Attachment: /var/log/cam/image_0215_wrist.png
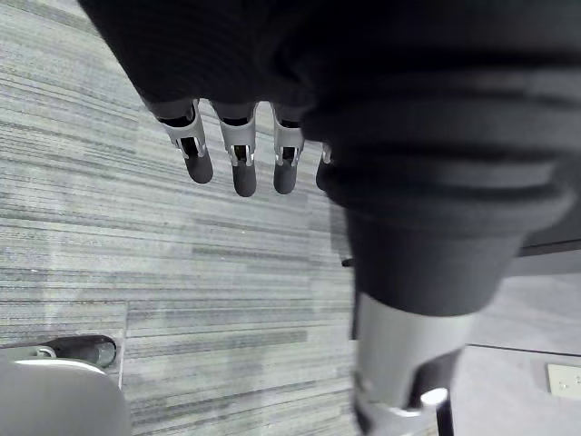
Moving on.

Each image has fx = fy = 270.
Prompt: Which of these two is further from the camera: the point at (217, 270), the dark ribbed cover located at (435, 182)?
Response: the point at (217, 270)

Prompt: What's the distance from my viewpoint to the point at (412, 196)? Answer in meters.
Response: about 0.047 m

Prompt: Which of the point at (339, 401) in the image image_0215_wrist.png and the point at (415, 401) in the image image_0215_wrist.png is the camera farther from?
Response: the point at (339, 401) in the image image_0215_wrist.png

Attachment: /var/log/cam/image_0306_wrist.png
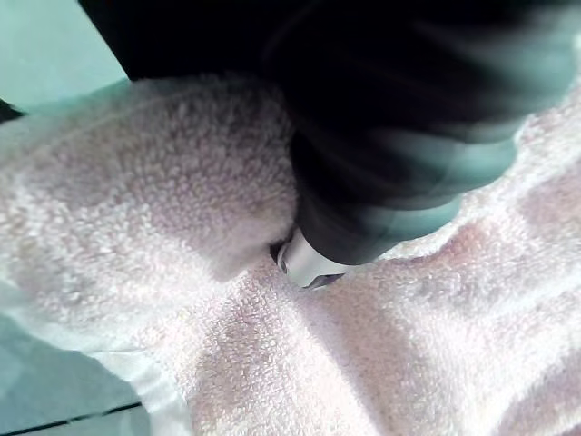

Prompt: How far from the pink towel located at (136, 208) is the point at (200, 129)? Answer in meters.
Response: about 0.034 m

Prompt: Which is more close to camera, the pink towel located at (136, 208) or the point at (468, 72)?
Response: the point at (468, 72)

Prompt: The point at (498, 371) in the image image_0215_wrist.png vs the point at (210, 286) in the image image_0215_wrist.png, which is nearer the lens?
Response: the point at (210, 286) in the image image_0215_wrist.png

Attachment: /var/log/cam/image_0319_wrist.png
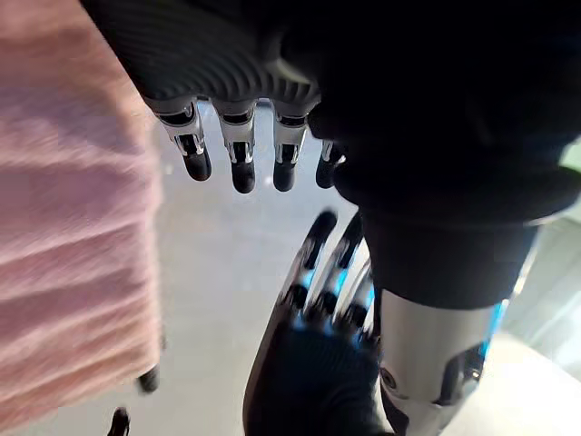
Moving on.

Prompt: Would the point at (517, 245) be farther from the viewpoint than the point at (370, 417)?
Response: no

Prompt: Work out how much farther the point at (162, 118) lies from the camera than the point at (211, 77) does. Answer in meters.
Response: about 0.038 m

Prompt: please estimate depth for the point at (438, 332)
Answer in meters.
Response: about 0.081 m

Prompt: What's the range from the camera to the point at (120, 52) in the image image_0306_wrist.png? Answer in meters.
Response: about 0.082 m

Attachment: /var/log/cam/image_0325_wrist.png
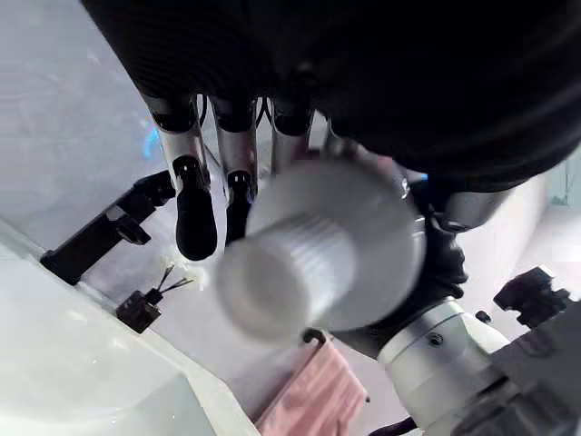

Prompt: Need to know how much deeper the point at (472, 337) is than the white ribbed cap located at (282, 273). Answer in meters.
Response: about 0.104 m

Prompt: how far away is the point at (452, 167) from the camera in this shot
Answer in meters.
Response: about 0.067 m

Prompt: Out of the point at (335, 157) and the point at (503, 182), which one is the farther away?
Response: the point at (335, 157)

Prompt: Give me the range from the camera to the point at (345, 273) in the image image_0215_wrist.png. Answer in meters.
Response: about 0.868 m

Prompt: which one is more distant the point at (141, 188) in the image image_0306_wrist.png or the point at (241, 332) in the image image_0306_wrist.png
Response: the point at (241, 332) in the image image_0306_wrist.png

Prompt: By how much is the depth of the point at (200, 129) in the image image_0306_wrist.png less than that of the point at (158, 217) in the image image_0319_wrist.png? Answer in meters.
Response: 0.097 m

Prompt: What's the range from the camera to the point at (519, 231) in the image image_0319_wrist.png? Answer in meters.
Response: about 0.062 m

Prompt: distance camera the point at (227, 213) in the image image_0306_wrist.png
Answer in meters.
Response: about 0.092 m

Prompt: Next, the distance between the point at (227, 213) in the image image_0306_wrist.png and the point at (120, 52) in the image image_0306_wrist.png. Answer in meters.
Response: about 0.057 m

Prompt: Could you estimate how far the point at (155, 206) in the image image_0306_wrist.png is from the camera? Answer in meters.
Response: about 0.091 m

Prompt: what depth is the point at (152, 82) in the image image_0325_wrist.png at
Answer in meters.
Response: about 0.077 m

